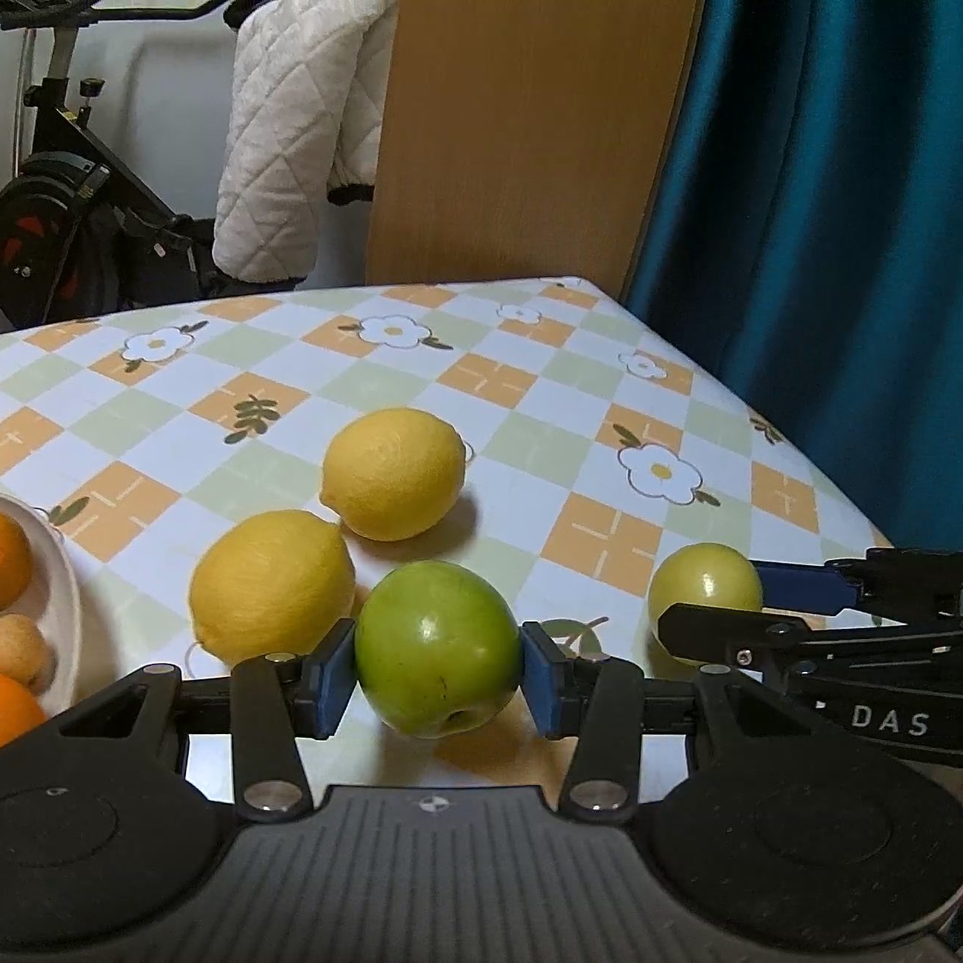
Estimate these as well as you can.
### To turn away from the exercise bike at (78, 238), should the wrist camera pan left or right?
right

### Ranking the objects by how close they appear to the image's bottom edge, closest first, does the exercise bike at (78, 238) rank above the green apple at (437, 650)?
no

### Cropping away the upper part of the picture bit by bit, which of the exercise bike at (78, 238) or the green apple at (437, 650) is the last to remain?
the green apple

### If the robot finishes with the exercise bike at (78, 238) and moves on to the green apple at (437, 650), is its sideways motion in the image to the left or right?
right

